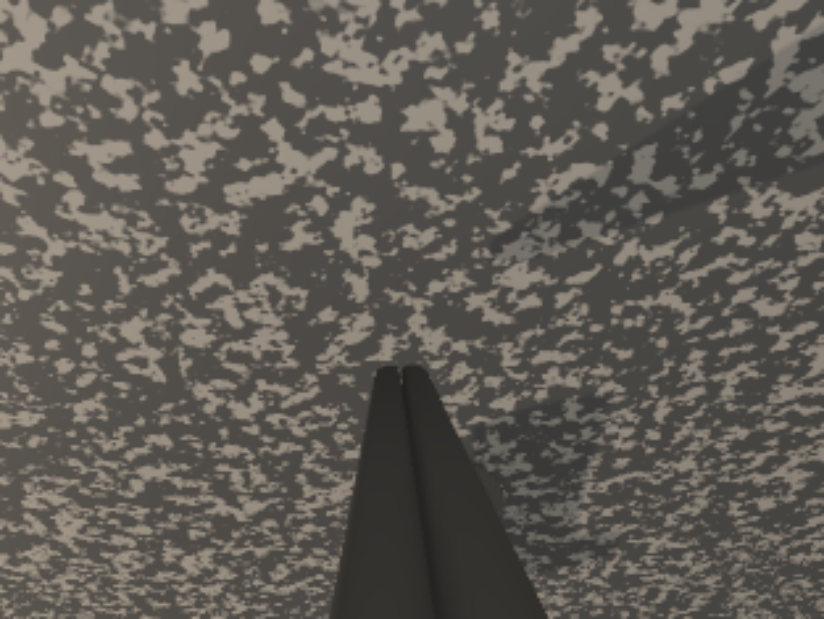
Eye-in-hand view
Gripper aimed at the spot at x=201, y=82, within 2.8 cm? True or false?
false

From fingertips to the spot at x=554, y=356, what's the distance?
~4.6 cm

What's the remaining forward stroke to the spot at x=201, y=82?
~1.7 cm

